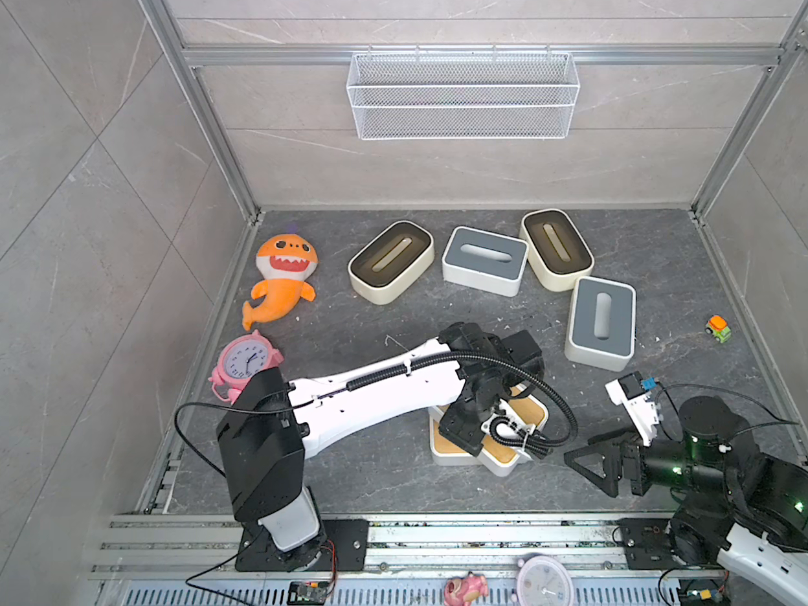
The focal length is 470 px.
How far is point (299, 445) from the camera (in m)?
0.416
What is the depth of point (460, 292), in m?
1.067
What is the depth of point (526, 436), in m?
0.634
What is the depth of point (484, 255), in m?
1.107
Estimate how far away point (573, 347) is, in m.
0.920
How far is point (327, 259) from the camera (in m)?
1.124
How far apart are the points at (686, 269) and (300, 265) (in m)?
0.888
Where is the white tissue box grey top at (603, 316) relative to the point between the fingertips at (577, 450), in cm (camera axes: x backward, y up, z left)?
-31.0, 15.1, -13.5
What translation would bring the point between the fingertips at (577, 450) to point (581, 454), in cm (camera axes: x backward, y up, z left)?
5.7, 2.0, 1.0
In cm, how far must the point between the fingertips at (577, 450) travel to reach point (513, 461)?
10.2
